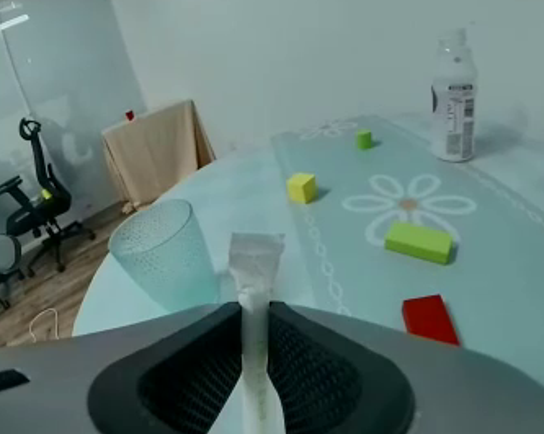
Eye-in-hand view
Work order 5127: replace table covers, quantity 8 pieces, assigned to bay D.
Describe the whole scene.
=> A gripper holds a pale, translucent object over a round table with a floral-patterned covering. A clear tumbler, a bottle and several coloured blocks are on the table. A black office chair and something draped in a beige cloth stand in the background.
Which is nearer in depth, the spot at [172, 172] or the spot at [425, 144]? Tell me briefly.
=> The spot at [425, 144] is closer to the camera.
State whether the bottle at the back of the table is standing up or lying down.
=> Standing up
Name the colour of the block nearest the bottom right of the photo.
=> The block is red.
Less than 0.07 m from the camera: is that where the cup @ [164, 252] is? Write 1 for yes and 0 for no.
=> 0
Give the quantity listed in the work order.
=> 8 pieces
